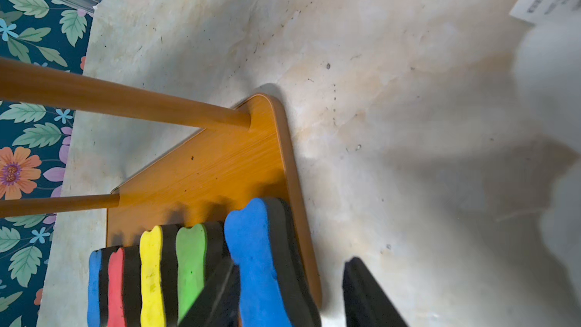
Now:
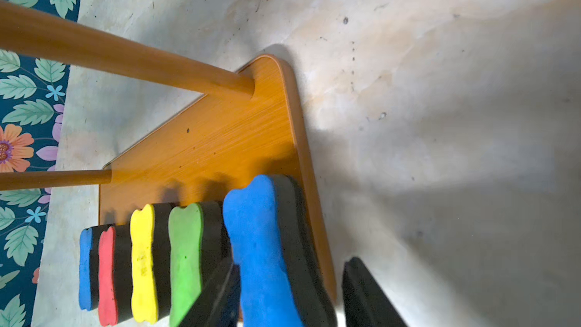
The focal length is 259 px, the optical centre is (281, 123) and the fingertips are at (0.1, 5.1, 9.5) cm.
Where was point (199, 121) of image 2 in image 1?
[202, 150]
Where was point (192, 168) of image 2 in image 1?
[196, 192]
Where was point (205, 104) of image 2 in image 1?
[208, 134]
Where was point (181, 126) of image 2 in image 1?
[186, 154]
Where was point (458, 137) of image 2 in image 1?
[416, 167]
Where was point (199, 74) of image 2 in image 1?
[205, 113]
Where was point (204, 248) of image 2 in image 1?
[207, 263]
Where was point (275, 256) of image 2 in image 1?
[268, 267]
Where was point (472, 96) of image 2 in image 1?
[425, 133]
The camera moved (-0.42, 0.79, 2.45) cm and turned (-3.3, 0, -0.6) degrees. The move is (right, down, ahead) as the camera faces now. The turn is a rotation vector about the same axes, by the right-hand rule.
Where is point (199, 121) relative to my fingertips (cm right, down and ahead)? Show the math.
In image 1: (202, 150)
Lens distortion: small, but non-square pixels can throw off triangulation
Depth ≈ 19.7 cm
Right of the camera = (x - centre x) · depth / focal length = (199 - 281) · 19.7 / 259 = -6.2 cm
Down from the camera = (y - centre y) · depth / focal length = (121 - 123) · 19.7 / 259 = -0.2 cm
Offset = (right, down, depth) - fingertips = (-6.2, -0.2, 19.7) - (0.1, 5.1, 9.5) = (-6.3, -5.3, 10.2) cm
Between the fingers? no
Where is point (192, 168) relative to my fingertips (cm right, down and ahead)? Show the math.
In image 1: (196, 192)
Lens distortion: small
Corrected for the turn = (196, 192) rotated by (3.3, 0, 0.6) degrees = (197, 175)
Disparity in y = 175 - 168 = 7 px, too small to triangulate
Depth ≈ 19.7 cm
Right of the camera ≈ -6.8 cm
Down from the camera ≈ 3.2 cm
Offset = (right, down, depth) - fingertips = (-6.8, 3.2, 19.7) - (0.1, 5.1, 9.5) = (-6.9, -1.9, 10.2) cm
Between the fingers? no
